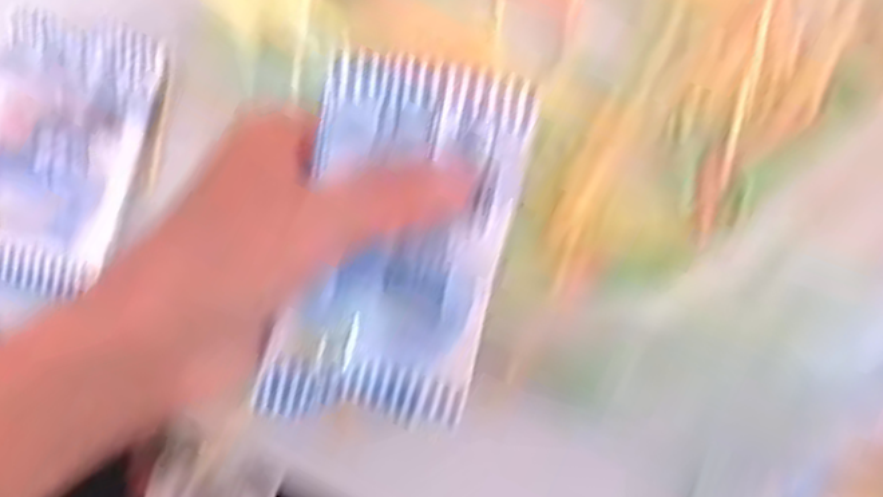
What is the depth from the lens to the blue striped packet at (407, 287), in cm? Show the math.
Opposite edges: (442, 61), (360, 406)
Real size across the line of sight ≈ 10.9 cm
Apparent size = √((442 - 360)² + (406 - 61)²) = 355 px
Focal length ≈ 1060 px
Depth = focal length · real size / apparent size = 1060 · 10.9 / 355 = 32.5 cm
